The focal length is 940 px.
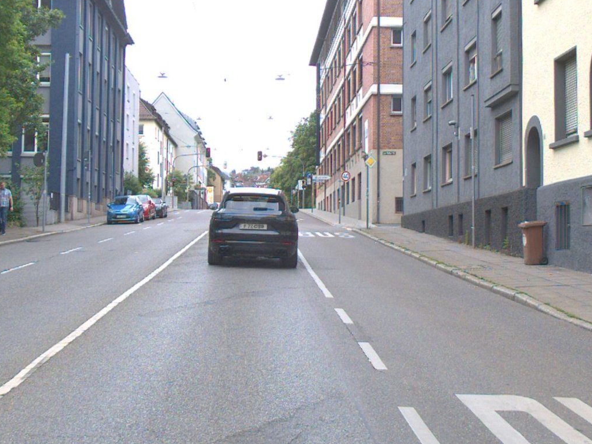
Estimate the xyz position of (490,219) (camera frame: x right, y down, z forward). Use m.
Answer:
(5.50, -0.07, 26.55)

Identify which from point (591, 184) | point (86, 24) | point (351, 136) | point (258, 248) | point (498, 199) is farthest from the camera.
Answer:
point (351, 136)

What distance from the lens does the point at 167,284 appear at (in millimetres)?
16146

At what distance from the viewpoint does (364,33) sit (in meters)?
58.6

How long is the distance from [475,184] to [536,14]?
20.3 ft

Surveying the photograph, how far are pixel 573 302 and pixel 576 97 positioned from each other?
706 cm

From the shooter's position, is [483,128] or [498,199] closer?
[498,199]

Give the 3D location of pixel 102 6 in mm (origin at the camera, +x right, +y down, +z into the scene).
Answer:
(-12490, -13257, 59789)

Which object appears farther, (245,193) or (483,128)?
(483,128)

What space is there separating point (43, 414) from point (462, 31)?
2575 centimetres

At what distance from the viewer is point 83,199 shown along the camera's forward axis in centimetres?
5519

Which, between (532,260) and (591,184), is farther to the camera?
(532,260)

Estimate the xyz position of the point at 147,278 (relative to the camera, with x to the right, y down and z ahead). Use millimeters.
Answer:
(-2703, 976, 17055)

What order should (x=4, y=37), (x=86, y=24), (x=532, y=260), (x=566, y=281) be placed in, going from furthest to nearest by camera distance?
(x=86, y=24) > (x=4, y=37) > (x=532, y=260) > (x=566, y=281)

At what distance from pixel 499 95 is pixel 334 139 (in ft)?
177

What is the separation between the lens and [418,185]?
126ft

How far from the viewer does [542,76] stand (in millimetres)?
21603

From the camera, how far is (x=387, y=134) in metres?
53.2

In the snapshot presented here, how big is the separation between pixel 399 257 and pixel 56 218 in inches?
1080

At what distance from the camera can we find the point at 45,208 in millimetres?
52400

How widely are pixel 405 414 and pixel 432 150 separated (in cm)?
2895

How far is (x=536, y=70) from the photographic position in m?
22.1

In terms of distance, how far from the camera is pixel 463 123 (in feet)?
98.5
